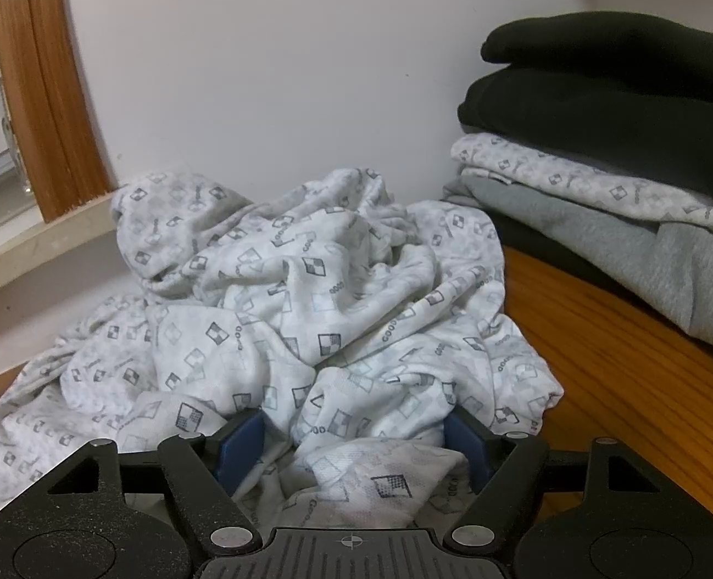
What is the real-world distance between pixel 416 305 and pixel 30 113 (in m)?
0.338

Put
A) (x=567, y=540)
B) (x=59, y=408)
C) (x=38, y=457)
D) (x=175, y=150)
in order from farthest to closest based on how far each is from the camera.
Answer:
1. (x=175, y=150)
2. (x=59, y=408)
3. (x=38, y=457)
4. (x=567, y=540)

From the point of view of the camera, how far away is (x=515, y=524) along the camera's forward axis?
0.059 metres

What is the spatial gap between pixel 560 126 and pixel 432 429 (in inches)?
9.89

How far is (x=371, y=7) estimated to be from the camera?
32.6cm

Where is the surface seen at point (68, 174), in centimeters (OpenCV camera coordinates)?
(-23.6, -10.1, 27.3)

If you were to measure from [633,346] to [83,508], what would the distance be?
0.235 m

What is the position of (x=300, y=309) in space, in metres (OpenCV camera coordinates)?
(-0.020, 0.007, 0.151)

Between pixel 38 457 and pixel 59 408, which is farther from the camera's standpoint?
pixel 59 408

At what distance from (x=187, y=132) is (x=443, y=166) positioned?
0.811ft

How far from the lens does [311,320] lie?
14.8 cm

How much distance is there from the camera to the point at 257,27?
12.00 inches

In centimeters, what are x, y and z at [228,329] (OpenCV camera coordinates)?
(-4.8, 1.4, 15.0)

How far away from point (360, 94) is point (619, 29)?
0.234 m

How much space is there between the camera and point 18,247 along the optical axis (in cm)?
25.4

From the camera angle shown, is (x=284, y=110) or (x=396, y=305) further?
(x=284, y=110)

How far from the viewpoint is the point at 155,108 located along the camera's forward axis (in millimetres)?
300

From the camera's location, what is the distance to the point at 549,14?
37.6 centimetres

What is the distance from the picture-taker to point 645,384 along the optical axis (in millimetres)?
159

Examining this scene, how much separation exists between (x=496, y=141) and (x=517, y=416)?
279 millimetres

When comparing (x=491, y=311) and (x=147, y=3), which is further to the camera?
(x=147, y=3)

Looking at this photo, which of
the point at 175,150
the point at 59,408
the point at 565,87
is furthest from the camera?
the point at 175,150

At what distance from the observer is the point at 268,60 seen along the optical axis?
319 mm
